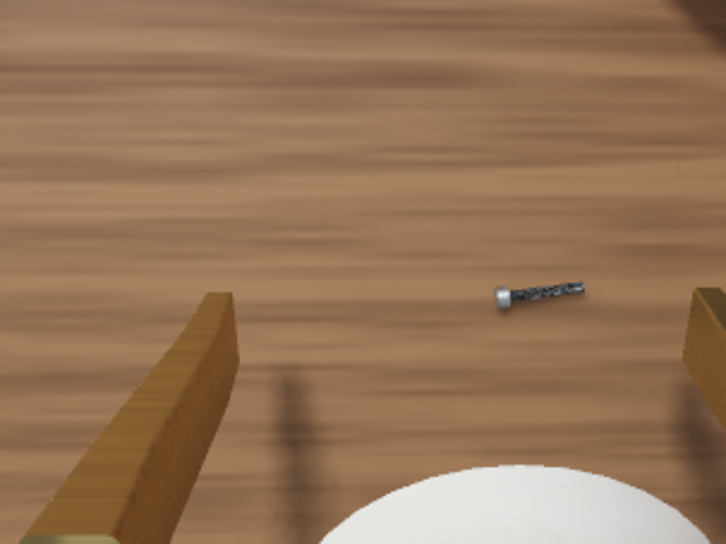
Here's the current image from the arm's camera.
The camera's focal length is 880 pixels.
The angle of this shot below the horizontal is 83 degrees.
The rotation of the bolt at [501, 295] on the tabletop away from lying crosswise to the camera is 7 degrees.
